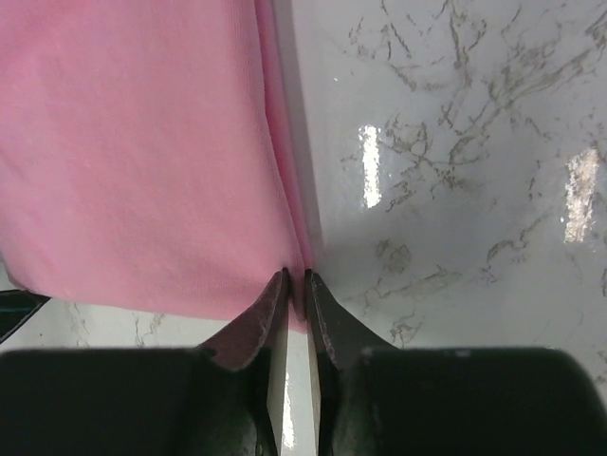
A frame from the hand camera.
Question: Estimate, in the real 3D scene, the distance from the point at (501, 28) to the point at (435, 227).
Answer: 0.059 m.

Question: How far off is the point at (400, 198) from the point at (269, 305)?
Answer: 0.056 m.

Question: Give the depth of the point at (350, 127) relative to the camera.
Answer: 0.125 m.

Question: How much distance lies between the point at (339, 413) and the point at (350, 127), point to point?
Answer: 0.094 m.

Question: Can you see whether the point at (435, 227) or the point at (501, 28) is farther from the camera?
Answer: The point at (435, 227).

Question: Identify whichever of the point at (339, 413) and the point at (283, 91) lies farther from the camera.
Answer: The point at (283, 91).

